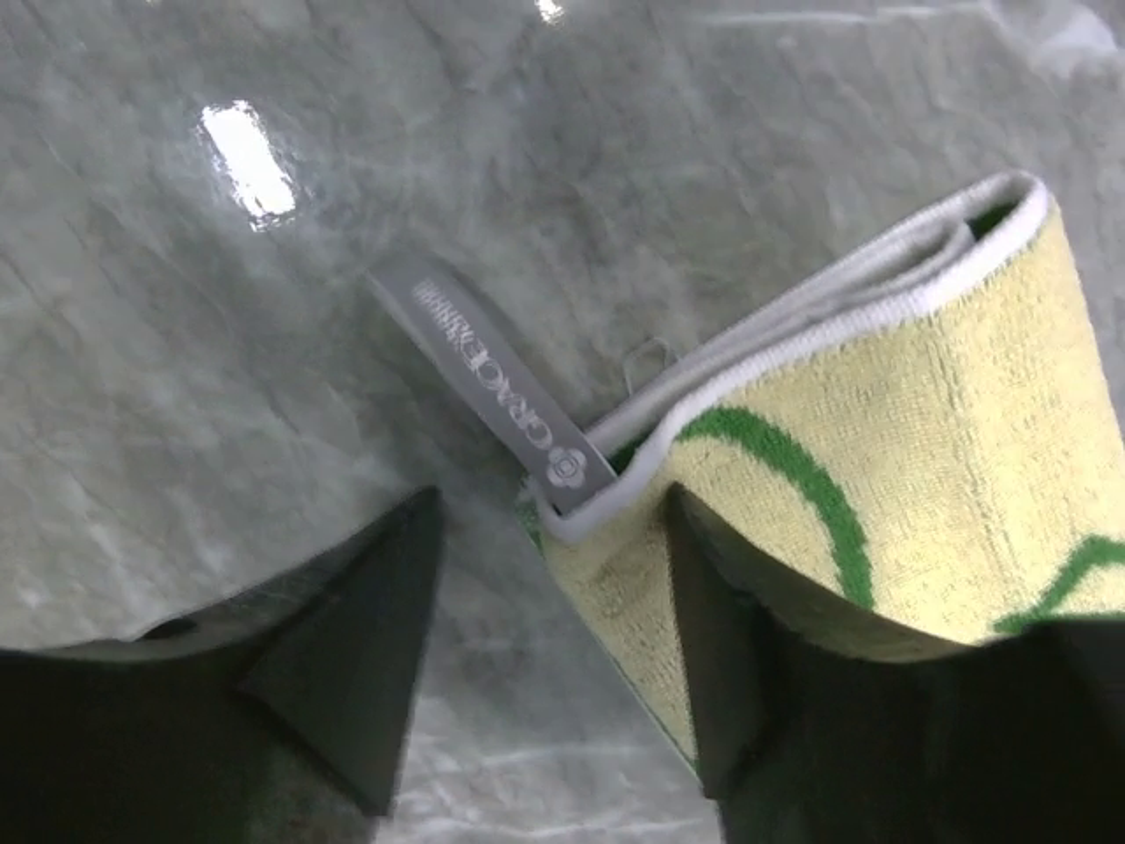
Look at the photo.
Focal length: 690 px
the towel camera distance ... 5 inches
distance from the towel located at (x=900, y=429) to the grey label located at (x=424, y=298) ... 4 inches
